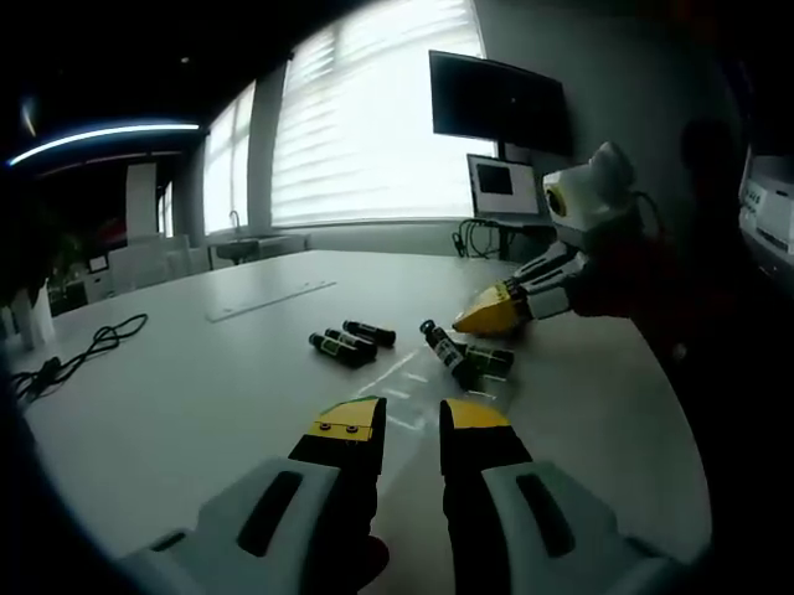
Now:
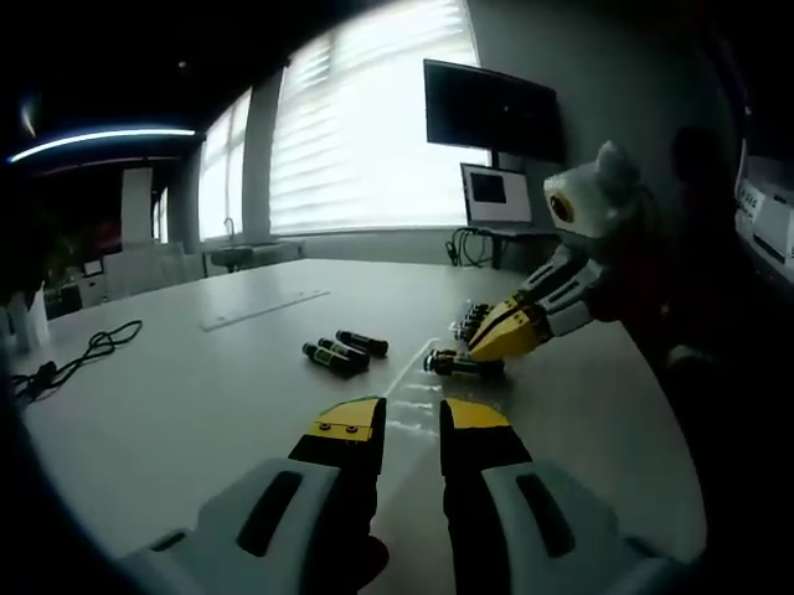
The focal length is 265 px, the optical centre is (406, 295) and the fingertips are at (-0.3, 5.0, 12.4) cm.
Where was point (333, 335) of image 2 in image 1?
[340, 325]
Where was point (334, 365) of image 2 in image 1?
[341, 355]
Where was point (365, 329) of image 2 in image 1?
[372, 319]
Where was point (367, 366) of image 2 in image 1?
[375, 356]
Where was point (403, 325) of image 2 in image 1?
[411, 315]
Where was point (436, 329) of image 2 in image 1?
[443, 319]
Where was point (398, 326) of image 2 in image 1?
[406, 316]
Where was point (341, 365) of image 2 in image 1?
[349, 354]
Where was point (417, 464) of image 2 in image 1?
[416, 449]
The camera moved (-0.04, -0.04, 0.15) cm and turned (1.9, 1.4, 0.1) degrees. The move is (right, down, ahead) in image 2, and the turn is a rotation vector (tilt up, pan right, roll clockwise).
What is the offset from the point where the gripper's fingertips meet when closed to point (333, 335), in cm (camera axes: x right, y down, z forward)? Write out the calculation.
In image 1: (340, 325)
Lens distortion: small
Corrected for the turn = (340, 325) rotated by (-1.9, -1.4, -0.1) degrees = (333, 334)
Parallax in y = 334 - 335 = -1 px, too small to triangulate
Depth by eye: about 36.1 cm
Right of the camera: about -10.3 cm
Down from the camera: about 5.7 cm
Offset = (right, down, depth) - fingertips = (-10.3, 5.7, 36.1) - (-0.3, 5.0, 12.4) = (-10.0, 0.7, 23.7) cm
Between the fingers? no
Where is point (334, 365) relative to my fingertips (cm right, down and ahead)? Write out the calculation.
In image 1: (341, 355)
Lens distortion: small
Corrected for the turn = (341, 355) rotated by (-1.9, -1.4, -0.1) degrees = (334, 365)
Parallax in x = 334 - 334 = 0 px, too small to triangulate
Depth by eye: about 25.8 cm
Right of the camera: about -7.4 cm
Down from the camera: about 7.2 cm
Offset = (right, down, depth) - fingertips = (-7.4, 7.2, 25.8) - (-0.3, 5.0, 12.4) = (-7.1, 2.2, 13.4) cm
Between the fingers? no
